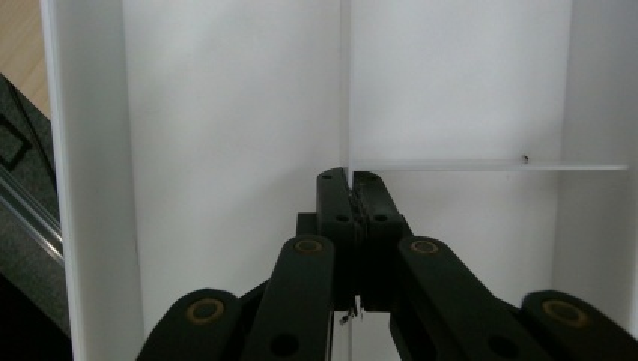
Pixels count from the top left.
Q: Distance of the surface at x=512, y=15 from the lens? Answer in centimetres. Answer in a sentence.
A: In this image, the depth of the surface at x=512, y=15 is roughly 15.8 centimetres.
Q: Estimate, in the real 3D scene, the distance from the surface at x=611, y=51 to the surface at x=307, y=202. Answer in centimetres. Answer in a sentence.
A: A straight line from the surface at x=611, y=51 to the surface at x=307, y=202 would be 14.8 centimetres long.
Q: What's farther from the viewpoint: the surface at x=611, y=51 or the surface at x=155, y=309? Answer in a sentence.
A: In this photo, of the surface at x=611, y=51 and the surface at x=155, y=309, the more distant one is the surface at x=155, y=309.
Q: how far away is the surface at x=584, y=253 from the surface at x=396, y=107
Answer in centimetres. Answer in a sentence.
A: A string stretched from the surface at x=396, y=107 to the surface at x=584, y=253 would measure 11.5 centimetres.
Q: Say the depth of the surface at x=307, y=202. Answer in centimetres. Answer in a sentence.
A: The distance between the lens and the surface at x=307, y=202 is 17.2 centimetres.
